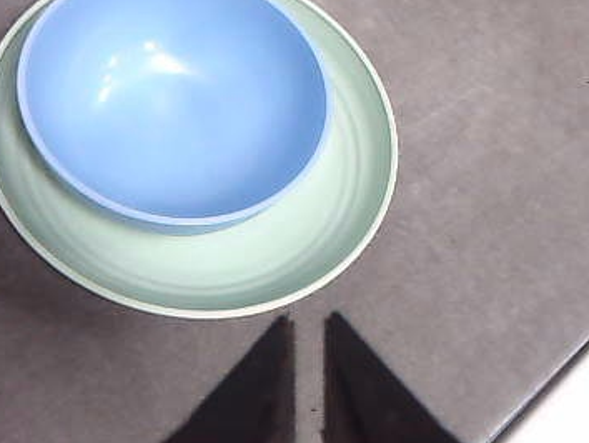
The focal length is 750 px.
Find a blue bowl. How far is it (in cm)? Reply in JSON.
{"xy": [173, 92], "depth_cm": 39.7}
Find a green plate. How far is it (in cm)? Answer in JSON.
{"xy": [252, 267], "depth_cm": 35.7}
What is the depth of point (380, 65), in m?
0.45
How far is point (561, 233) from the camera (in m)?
0.42
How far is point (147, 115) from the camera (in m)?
0.39
